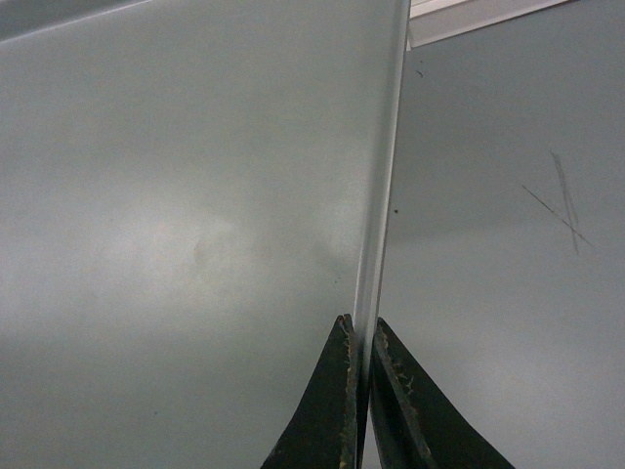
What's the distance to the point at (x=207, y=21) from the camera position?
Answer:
0.159 m.
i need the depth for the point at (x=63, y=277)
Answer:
0.145 m.
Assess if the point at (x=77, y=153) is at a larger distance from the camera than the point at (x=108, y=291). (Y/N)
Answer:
Y.
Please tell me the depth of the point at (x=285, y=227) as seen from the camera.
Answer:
0.121 m.
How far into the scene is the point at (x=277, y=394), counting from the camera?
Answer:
0.107 m.
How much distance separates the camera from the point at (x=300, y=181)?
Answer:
0.124 m.
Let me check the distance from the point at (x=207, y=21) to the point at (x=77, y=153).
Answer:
0.077 m.
